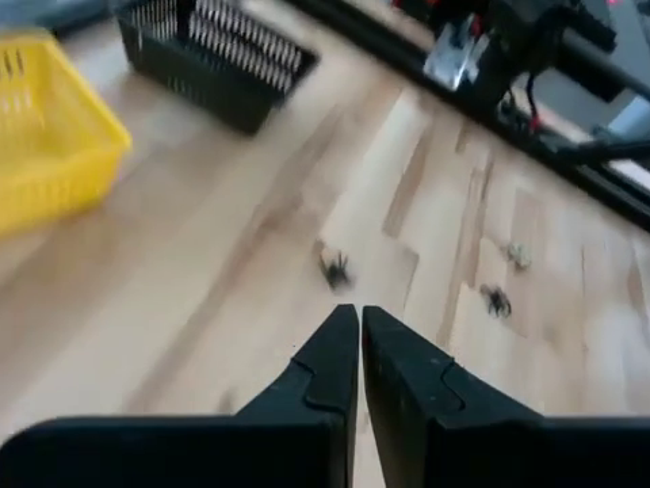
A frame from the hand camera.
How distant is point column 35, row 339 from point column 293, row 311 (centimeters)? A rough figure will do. They're about 15 cm apart.
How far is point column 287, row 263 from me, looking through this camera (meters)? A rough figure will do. Roughly 0.33 m from the viewpoint.
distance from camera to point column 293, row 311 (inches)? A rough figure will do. Its depth is about 12 in.
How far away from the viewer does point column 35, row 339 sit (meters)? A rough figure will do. Close to 0.23 m.
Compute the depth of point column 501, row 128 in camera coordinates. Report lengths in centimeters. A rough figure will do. 57 cm.
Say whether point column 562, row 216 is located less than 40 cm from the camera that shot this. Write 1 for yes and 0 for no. 0
